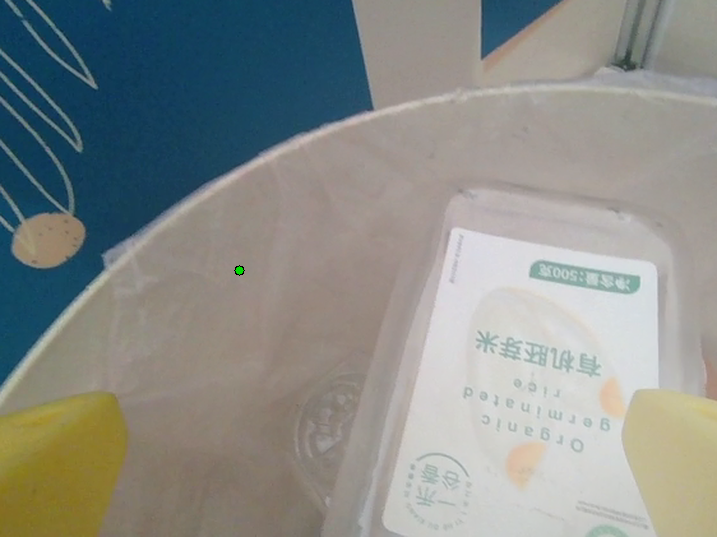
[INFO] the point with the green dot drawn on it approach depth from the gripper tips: 7.1 cm
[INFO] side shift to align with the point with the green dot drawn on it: left by 4.3 cm
